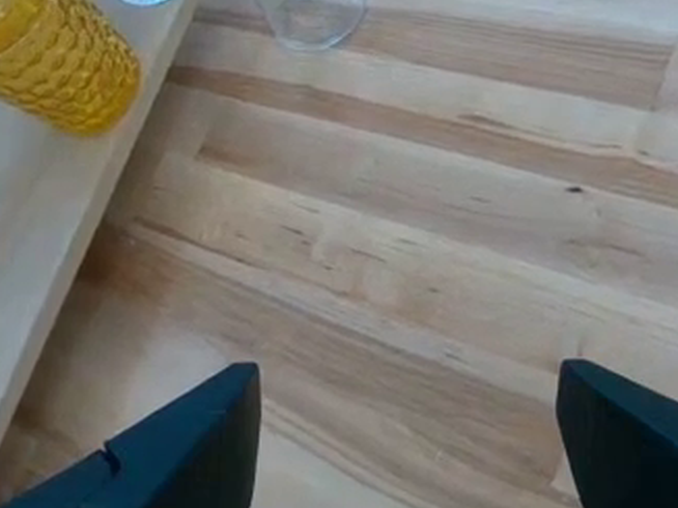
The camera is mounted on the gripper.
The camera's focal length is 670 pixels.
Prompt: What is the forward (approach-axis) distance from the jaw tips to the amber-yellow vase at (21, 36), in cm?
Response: Roughly 21.4 cm.

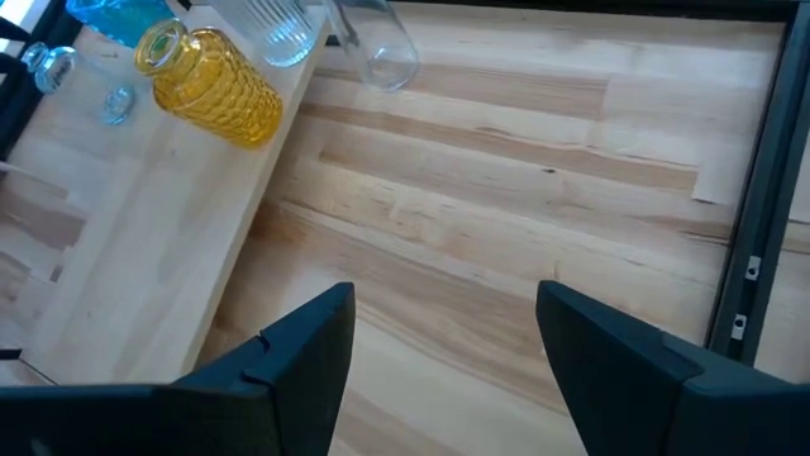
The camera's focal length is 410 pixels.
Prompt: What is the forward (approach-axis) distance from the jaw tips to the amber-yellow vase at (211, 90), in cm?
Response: Roughly 21.5 cm.

